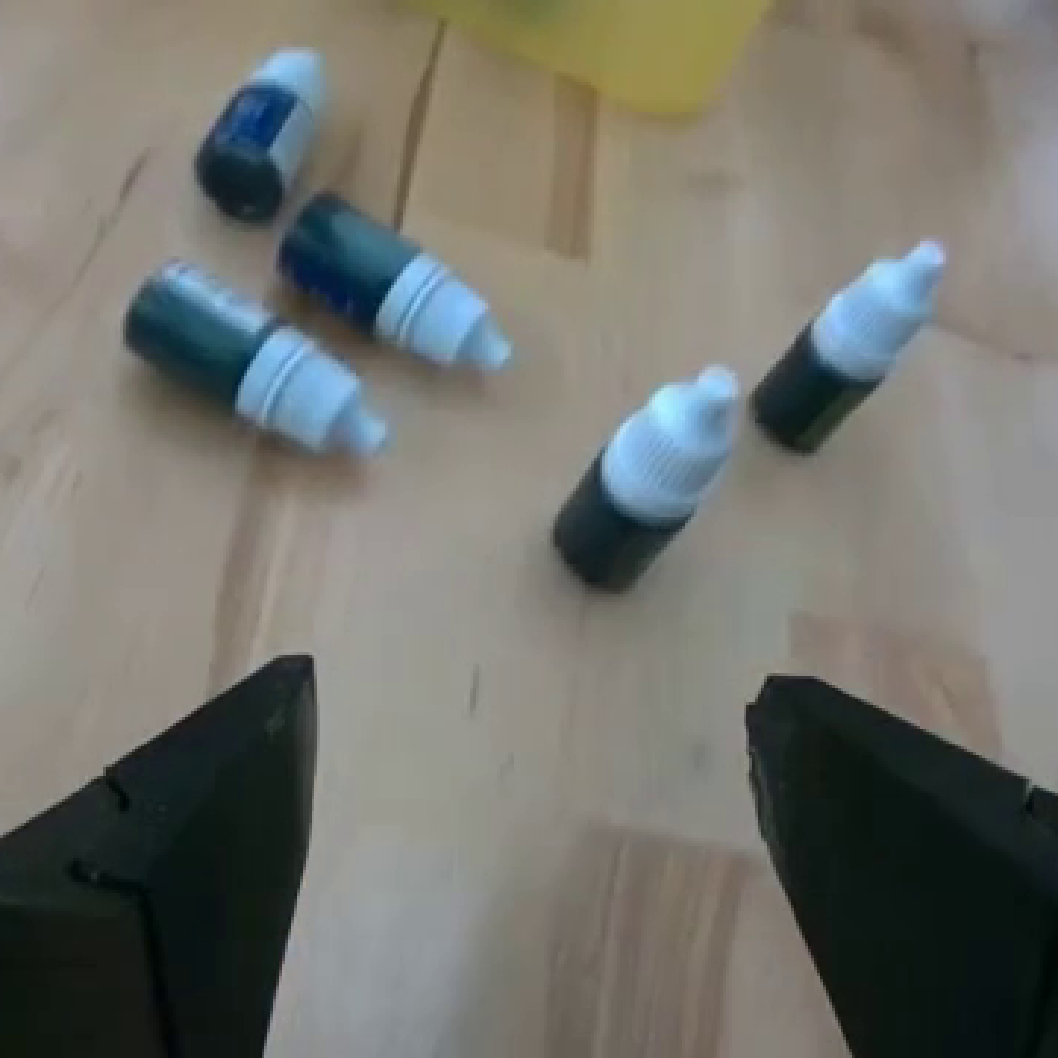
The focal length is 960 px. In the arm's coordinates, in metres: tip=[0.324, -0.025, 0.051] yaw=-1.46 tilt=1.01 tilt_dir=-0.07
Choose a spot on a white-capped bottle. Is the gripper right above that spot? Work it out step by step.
White-capped bottle: pixel (833, 368)
Where the gripper would land: (448, 832)
Error right in the picture ≈ 0.069 m
Error up in the picture ≈ 0.086 m
Picture right, in the arm's axes = (cos(yaw), sin(yaw)) = (cos(-1.46), sin(-1.46)) = (0.111, -0.994)
Picture up, in the arm's axes = (-sin(yaw), cos(yaw)) = (0.994, 0.111)
Move = error right × picture right + error up × picture up = 0.069 × (0.111, -0.994) + 0.086 × (0.994, 0.111) = (0.093, -0.059) m
New position = tip + move = (0.324, -0.025) + (0.093, -0.059) = (0.417, -0.084) m
Length of the move = √(0.093² + (-0.059)²) = 0.110 m
Lined up (within 0.02 m)? 0.110 ≥ 0.02, so no
